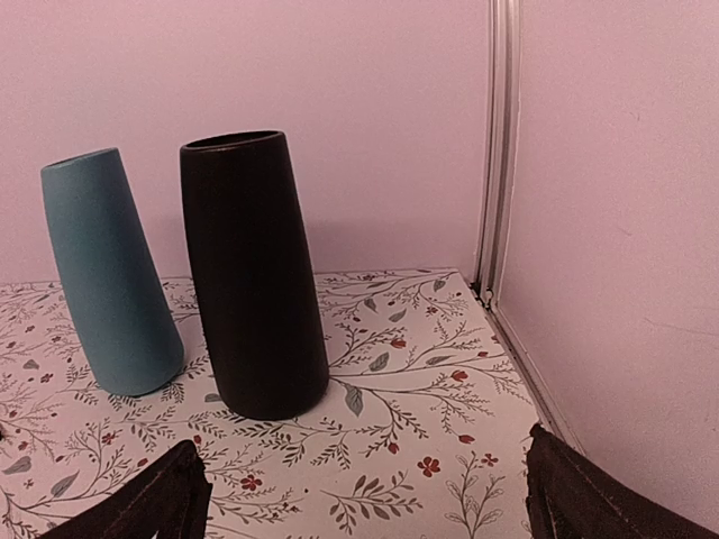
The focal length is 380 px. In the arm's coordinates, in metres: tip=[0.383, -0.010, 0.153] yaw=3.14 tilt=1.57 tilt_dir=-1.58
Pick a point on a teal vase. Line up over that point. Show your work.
Teal vase: at (128, 336)
Spot straight below the gripper: below the image
Error right in the image ≈ -0.195 m
Error up in the image ≈ 0.164 m
Image right, in the arm's axes = (cos(yaw), sin(yaw)) = (cos(3.14), sin(3.14)) = (-1.000, 0.002)
Image up, in the arm's axes = (-sin(yaw), cos(yaw)) = (-0.002, -1.000)
Move = error right × image right + error up × image up = -0.195 × (-1.000, 0.002) + 0.164 × (-0.002, -1.000) = (0.195, -0.164) m
New position = tip + move = (0.383, -0.010) + (0.195, -0.164) = (0.578, -0.174) m
Length of the move = √(0.195² + (-0.164)²) = 0.255 m
Lined up to begin with (within 0.02 m)? 0.255 ≥ 0.02, so no
